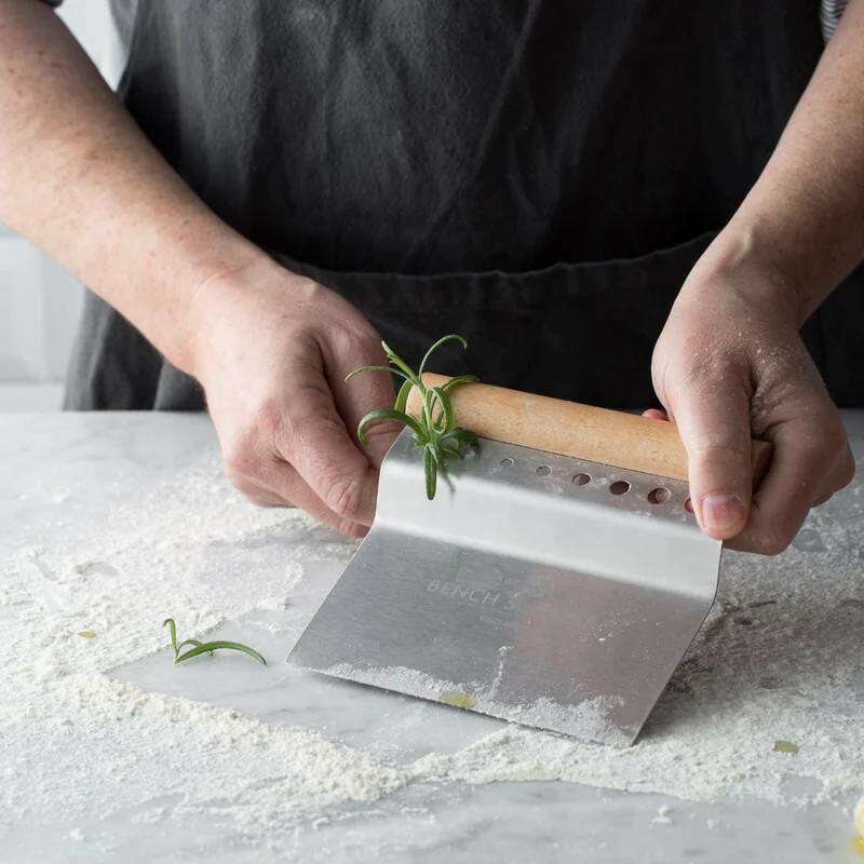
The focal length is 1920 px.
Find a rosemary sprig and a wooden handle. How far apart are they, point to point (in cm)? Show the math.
Rosemary sprig: at (432, 412), depth ~ 71.5 cm
Wooden handle: at (574, 428), depth ~ 70.2 cm
Offset across the image ~ 5.2 cm
Depth offset = 71.5 - 70.2 = 1.3 cm
Distance = sqrt(offset across the image**2 + depth offset**2) = sqrt(5.2**2 + 1.3**2) = 5.4 cm
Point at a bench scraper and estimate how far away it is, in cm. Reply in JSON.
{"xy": [528, 568], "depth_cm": 69.1}
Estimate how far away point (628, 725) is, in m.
0.64
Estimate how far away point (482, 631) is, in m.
0.68
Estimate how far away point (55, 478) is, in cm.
85.7
